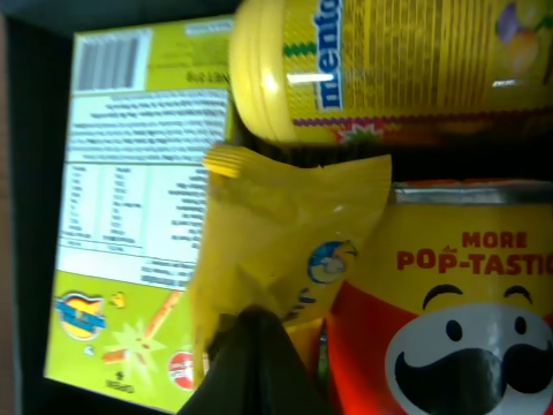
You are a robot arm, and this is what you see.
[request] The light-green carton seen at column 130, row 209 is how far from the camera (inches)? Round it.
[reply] Close to 5 in.
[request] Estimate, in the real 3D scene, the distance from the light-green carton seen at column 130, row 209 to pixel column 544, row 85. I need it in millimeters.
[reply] roughly 127 mm
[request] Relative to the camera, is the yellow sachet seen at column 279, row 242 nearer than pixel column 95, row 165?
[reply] Yes.
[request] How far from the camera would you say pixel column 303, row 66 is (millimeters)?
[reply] Depth: 100 mm.
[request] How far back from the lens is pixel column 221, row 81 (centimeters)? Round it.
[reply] Looks like 12 cm.
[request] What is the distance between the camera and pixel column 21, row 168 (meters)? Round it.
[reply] About 0.14 m from the camera.
